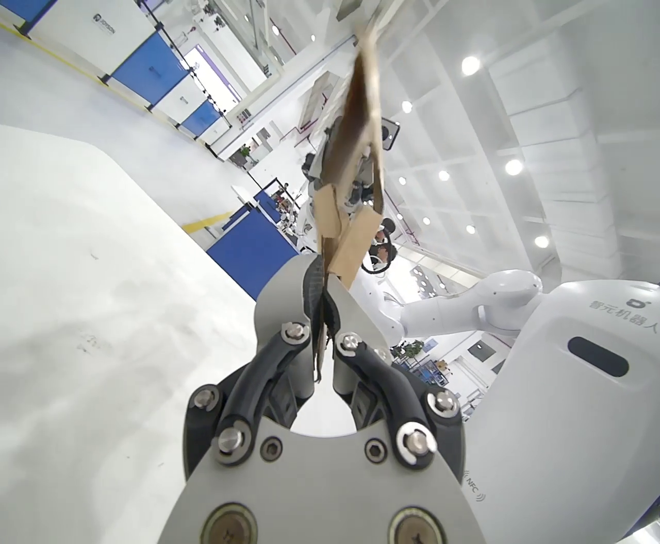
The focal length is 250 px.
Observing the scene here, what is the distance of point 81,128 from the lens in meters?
1.88

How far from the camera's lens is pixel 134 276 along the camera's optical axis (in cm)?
35.1

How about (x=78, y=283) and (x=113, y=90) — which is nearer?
(x=78, y=283)

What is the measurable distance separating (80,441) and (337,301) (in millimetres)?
234

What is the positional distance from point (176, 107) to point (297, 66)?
258.2 cm

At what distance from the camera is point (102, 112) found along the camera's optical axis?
2.43 m

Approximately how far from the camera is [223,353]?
40.4 cm

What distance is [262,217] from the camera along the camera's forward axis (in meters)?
1.13

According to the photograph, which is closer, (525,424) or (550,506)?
(550,506)

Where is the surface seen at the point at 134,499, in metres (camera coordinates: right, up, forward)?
(-0.148, -0.174, 0.176)

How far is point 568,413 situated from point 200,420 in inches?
15.85

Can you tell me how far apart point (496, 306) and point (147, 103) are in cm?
570.0

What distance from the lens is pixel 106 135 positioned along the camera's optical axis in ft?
7.17

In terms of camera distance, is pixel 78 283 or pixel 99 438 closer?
pixel 99 438

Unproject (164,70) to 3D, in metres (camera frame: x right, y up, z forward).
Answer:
(-2.441, 3.245, 3.582)

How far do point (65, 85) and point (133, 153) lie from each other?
0.83 metres

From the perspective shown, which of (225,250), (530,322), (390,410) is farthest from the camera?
(225,250)

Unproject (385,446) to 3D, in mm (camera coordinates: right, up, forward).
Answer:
(16, -42, 60)

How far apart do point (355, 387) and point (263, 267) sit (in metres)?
1.16

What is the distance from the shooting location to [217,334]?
0.43m

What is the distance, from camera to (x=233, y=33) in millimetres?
5299

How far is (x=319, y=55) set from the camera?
4.87 m

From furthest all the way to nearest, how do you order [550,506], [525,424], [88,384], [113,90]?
[113,90]
[525,424]
[550,506]
[88,384]
